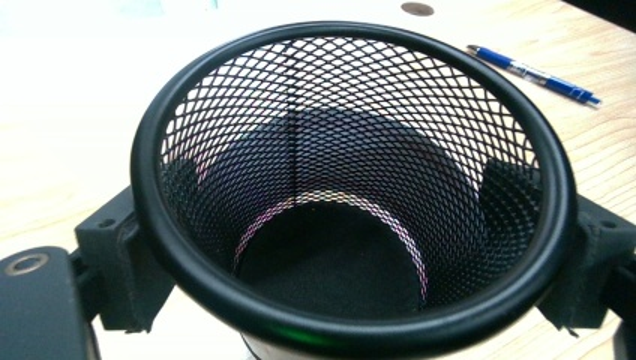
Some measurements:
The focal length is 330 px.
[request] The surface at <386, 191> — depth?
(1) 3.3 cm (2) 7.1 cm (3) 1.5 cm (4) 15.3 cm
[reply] 4
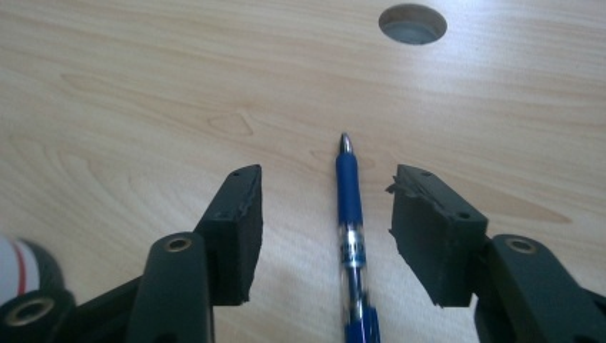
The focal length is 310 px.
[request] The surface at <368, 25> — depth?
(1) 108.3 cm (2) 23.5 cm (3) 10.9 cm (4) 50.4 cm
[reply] 2
